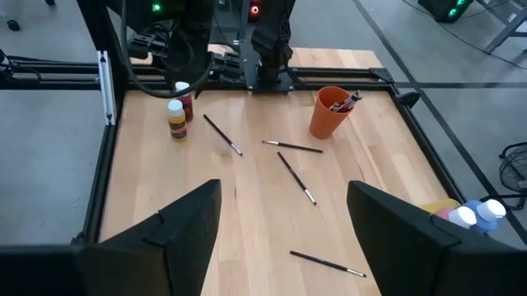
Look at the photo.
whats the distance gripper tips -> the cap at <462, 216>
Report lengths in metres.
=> 0.401 m
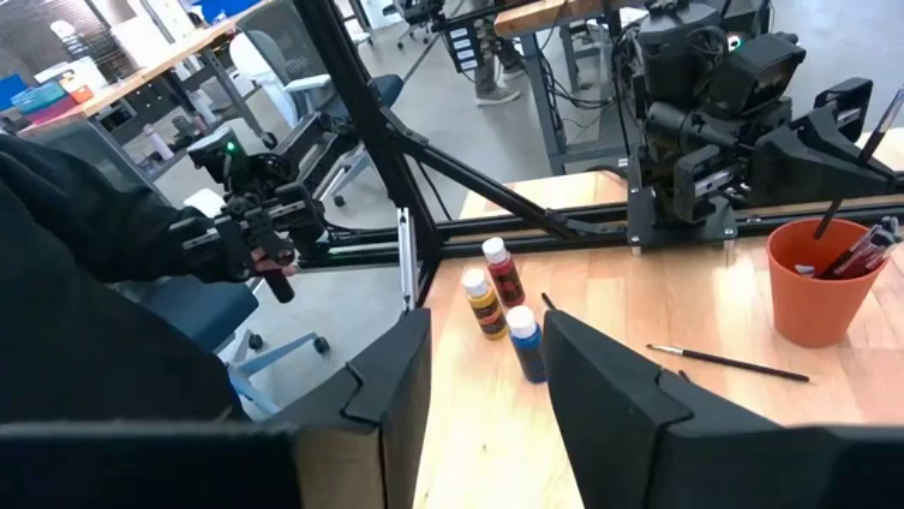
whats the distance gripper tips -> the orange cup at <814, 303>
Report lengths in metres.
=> 0.422 m
